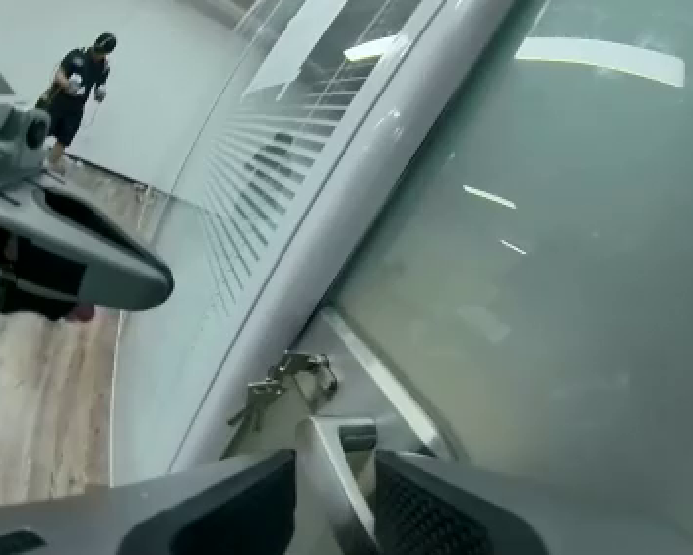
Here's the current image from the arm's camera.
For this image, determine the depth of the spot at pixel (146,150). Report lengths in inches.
The spot at pixel (146,150) sits about 136.0 in away.
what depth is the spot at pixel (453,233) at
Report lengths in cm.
The depth is 20.8 cm.
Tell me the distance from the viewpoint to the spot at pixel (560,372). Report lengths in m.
Looks like 0.135 m.
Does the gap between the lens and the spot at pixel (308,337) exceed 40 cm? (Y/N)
N
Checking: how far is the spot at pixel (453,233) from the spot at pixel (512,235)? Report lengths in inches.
Roughly 1.7 in in a straight line.
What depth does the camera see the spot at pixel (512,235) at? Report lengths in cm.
Somewhere near 17.7 cm.
